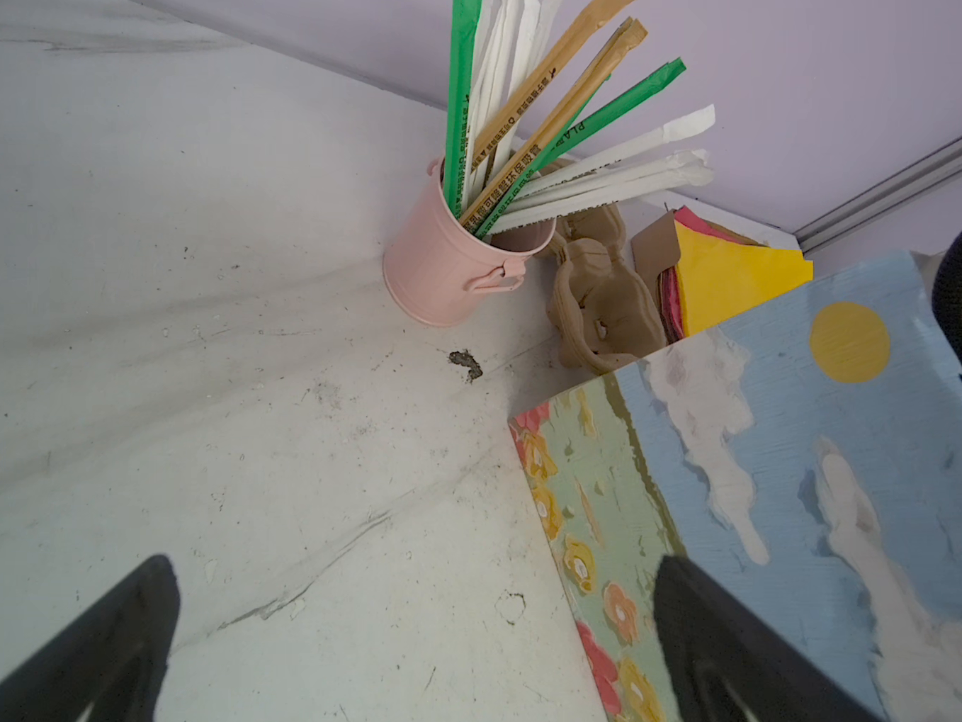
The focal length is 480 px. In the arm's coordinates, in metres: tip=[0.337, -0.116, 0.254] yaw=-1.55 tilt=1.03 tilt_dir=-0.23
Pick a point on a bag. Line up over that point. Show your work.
Bag: at (786, 483)
Where the gripper would land: (264, 601)
Error right in the image ~ 0.197 m
Error up in the image ~ 0.040 m
Image right, in the arm's axes = (cos(yaw), sin(yaw)) = (cos(-1.55), sin(-1.55)) = (0.021, -1.000)
Image up, in the arm's axes = (-sin(yaw), cos(yaw)) = (1.000, 0.021)
Move = error right * image right + error up * image up = 0.197 * (0.021, -1.000) + 0.040 * (1.000, 0.021) = (0.044, -0.196) m
Target = tip + move = (0.337, -0.116) + (0.044, -0.196) = (0.381, -0.312) m
Distance to move = sqrt(0.044**2 + (-0.196)**2) = 0.201 m
Already lined up (within 0.02 m)? 0.201 >= 0.02, so no
